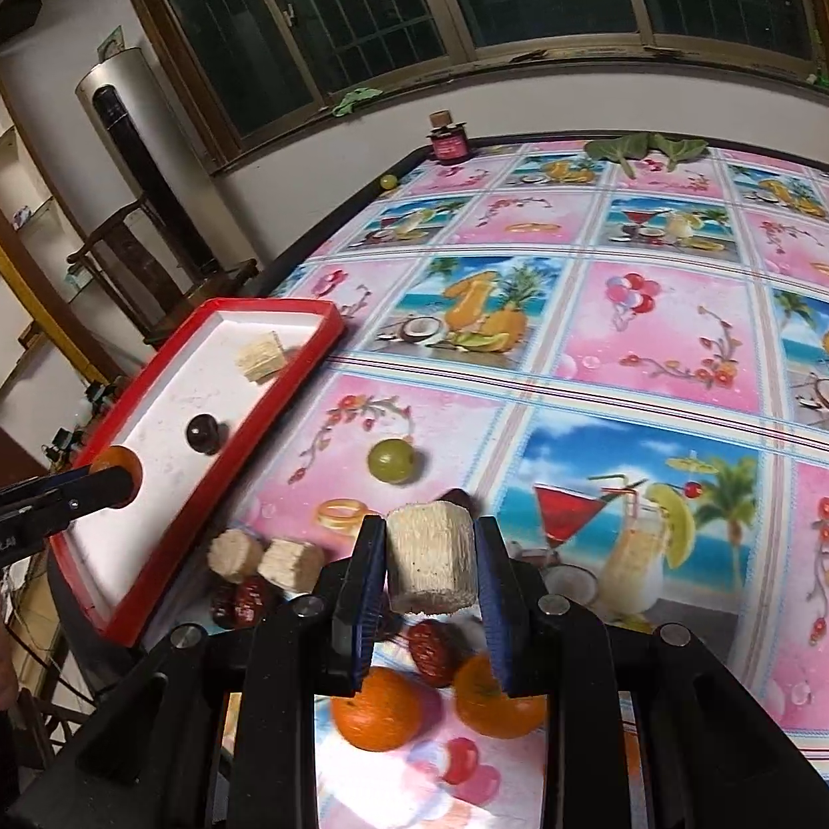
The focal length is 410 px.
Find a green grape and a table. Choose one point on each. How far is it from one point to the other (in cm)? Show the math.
Green grape: at (391, 460), depth ≈ 20.6 cm
Table: at (648, 338), depth ≈ 22.2 cm
Gap in the image plane ≈ 17.0 cm
Depth gap = 22.2 - 20.6 = 1.6 cm
Straight-line distance = sqrt(gap in the image plane^2 + depth gap^2) = sqrt(17.0^2 + 1.6^2) = 17.1 cm
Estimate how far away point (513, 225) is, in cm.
35.9
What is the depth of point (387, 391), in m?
0.265
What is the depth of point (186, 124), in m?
1.338
